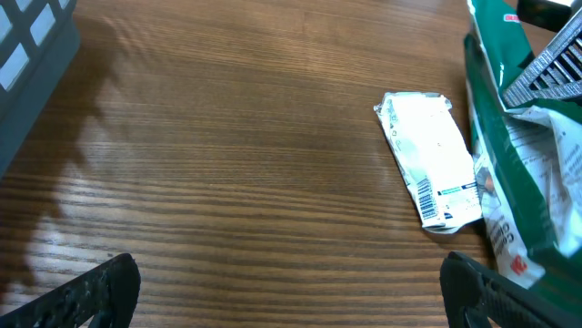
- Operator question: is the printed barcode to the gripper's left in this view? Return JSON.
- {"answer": false}
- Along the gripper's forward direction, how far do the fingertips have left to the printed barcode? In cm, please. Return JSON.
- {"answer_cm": 12.0}
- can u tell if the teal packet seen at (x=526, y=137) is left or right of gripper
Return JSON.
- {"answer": "right"}
